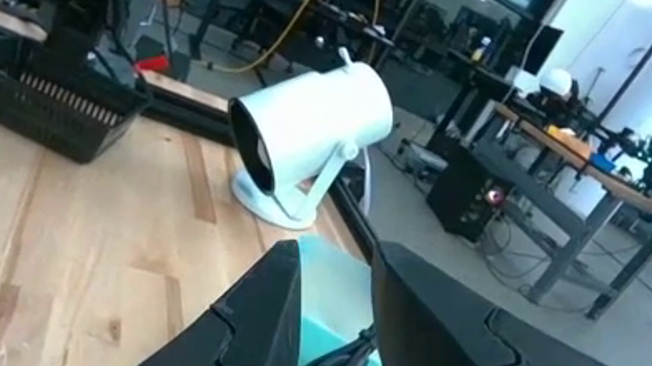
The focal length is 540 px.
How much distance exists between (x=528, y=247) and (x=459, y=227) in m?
0.559

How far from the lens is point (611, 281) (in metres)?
3.392

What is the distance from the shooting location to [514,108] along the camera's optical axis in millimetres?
3410

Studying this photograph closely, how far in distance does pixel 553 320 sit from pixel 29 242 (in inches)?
112.47

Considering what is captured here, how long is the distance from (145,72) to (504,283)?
2810mm

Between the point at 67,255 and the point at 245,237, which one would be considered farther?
the point at 245,237

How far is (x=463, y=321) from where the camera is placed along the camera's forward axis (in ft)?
0.240

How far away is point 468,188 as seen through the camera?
3.417 m

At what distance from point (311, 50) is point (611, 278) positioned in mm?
2534

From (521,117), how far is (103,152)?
3.165 meters

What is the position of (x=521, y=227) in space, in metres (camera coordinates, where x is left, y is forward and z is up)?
(-1.212, 3.441, -0.273)

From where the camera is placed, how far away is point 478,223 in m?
3.432

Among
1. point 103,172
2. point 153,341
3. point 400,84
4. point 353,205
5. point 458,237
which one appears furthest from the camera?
point 400,84

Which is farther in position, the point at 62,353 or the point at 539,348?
the point at 62,353

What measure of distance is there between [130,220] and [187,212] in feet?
0.220

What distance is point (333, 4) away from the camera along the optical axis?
3.988m

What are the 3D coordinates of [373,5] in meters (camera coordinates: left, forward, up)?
(-0.350, 4.064, 1.326)

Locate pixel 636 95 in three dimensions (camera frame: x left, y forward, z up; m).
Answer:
(-2.104, 3.771, 0.595)

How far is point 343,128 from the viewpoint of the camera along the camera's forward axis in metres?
0.555

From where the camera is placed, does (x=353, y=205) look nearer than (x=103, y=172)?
No

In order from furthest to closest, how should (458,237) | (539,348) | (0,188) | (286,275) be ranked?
(458,237) > (0,188) > (286,275) > (539,348)

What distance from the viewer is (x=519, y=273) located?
335.2cm

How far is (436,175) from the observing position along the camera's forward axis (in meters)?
3.889
